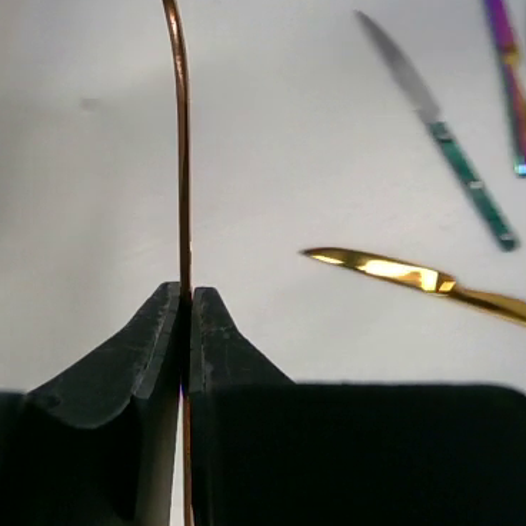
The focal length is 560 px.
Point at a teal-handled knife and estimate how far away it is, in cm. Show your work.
Pixel: (402, 67)
Opposite edges: (369, 17), (514, 248)
Size in pixels = √((514 − 369)² + (248 − 17)²) = 273 px
True size ≈ 22.5 cm
Depth = focal length × true size ÷ size in pixels = 560 × 22.5 ÷ 273 = 46.2 cm
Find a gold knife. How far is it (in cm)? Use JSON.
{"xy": [426, 280], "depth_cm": 43.0}
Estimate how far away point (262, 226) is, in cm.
44.2
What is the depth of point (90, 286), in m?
0.435
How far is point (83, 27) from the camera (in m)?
0.481
